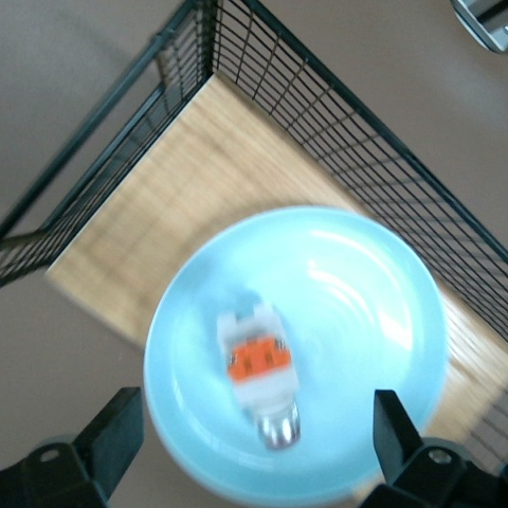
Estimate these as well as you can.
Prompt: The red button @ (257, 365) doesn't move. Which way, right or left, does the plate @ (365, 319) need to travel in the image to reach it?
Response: left

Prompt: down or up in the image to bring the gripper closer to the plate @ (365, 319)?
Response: up

